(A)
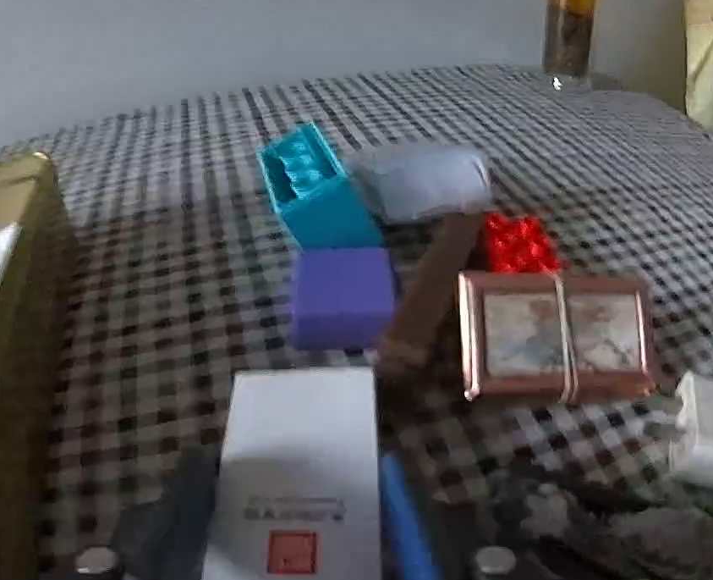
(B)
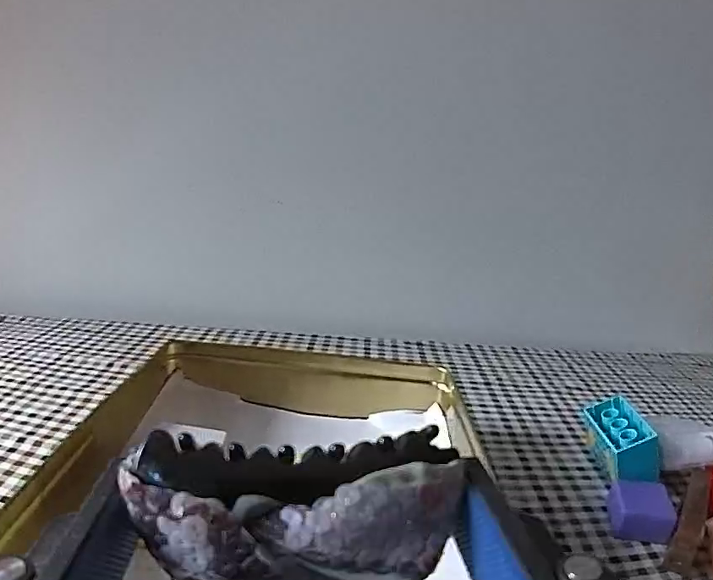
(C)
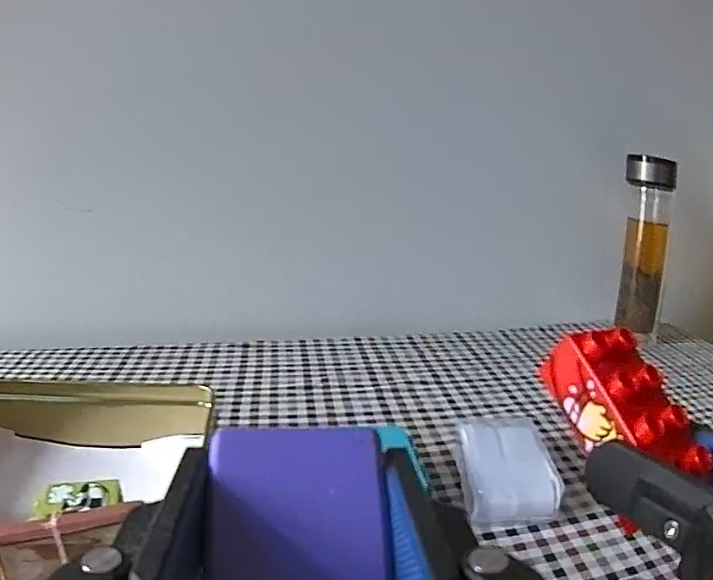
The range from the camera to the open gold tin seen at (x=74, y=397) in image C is 11 inches.
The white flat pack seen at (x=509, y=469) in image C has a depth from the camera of 11 inches.
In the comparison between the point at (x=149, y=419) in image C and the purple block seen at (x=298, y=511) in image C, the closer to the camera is the purple block seen at (x=298, y=511) in image C.
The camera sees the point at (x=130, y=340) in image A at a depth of 7 inches.
